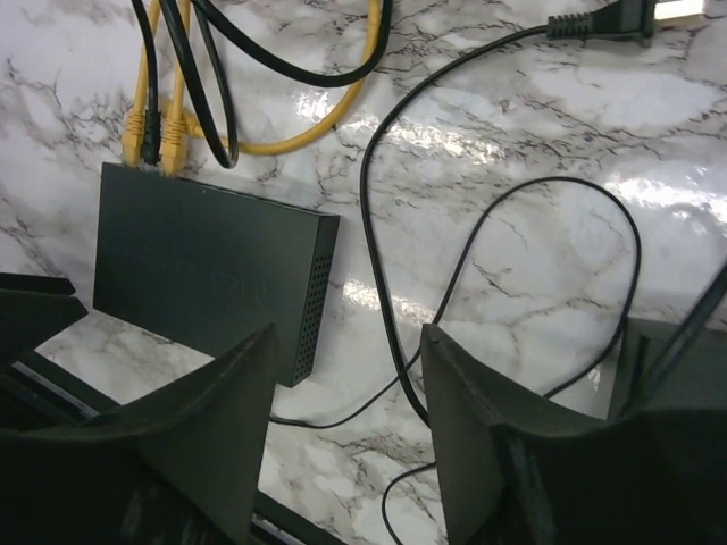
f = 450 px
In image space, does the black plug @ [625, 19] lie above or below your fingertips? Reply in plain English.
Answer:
The black plug @ [625, 19] appears above the fingertips in the picture.
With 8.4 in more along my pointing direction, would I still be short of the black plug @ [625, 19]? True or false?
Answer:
False
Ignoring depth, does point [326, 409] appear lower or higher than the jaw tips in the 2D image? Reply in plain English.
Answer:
Point [326, 409] is lower in the 2D image.
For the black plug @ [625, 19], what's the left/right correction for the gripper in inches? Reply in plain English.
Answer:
The off-center distance of the black plug @ [625, 19] from the gripper centerline is 4.3 in to the right.
